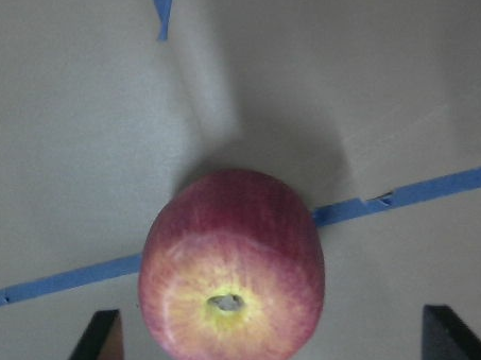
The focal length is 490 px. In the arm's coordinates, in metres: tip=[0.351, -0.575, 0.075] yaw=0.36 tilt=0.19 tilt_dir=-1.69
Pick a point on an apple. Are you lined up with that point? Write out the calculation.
Apple: pixel (232, 278)
Spot straight below the gripper: (269, 292)
Gap right in the image ≈ -0.014 m
Gap up in the image ≈ 0.005 m
Image right, in the arm's axes = (cos(yaw), sin(yaw)) = (cos(0.36), sin(0.36)) = (0.936, 0.352)
Image up, in the arm's axes = (-sin(yaw), cos(yaw)) = (-0.352, 0.936)
Move = gap right × image right + gap up × image up = -0.014 × (0.936, 0.352) + 0.005 × (-0.352, 0.936) = (-0.015, 0.000) m
Goal = tip + move = (0.351, -0.575) + (-0.015, 0.000) = (0.336, -0.575) m
Length of the move = √((-0.015)² + 0.000²) = 0.015 m
Lined up (within 0.02 m)? 0.015 < 0.02, so yes
